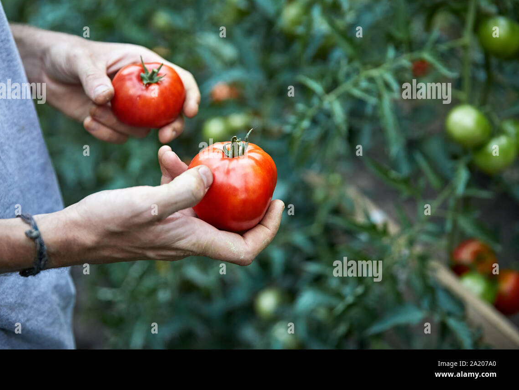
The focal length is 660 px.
Tell me the distance between the camera and pixel (481, 310).
Options: 0.865 m | 1.736 m | 3.483 m | 0.431 m
=> 0.865 m
Could you check which is nearer to the camera, pixel (188, 44) or the green tomato @ (467, 125)?
Options: pixel (188, 44) | the green tomato @ (467, 125)
=> the green tomato @ (467, 125)
Distance between the red ripe tomato @ (235, 184) and the braided cord bracelet @ (39, 246) please
Options: 0.088 m | 0.260 m | 0.181 m | 0.126 m
=> 0.181 m
Give me the direct distance from pixel (11, 297) to the green tomato @ (467, 125).
Options: 0.560 m | 1.928 m | 1.039 m | 3.576 m
=> 0.560 m
